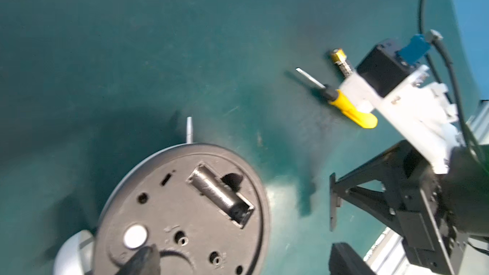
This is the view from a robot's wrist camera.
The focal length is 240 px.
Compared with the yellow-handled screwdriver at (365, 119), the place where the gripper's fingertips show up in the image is lower.
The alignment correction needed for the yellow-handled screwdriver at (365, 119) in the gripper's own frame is 0.147 metres right and 0.061 metres down.
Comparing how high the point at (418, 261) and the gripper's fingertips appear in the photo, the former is lower.
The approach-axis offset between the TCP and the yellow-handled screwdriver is 0.199 metres.
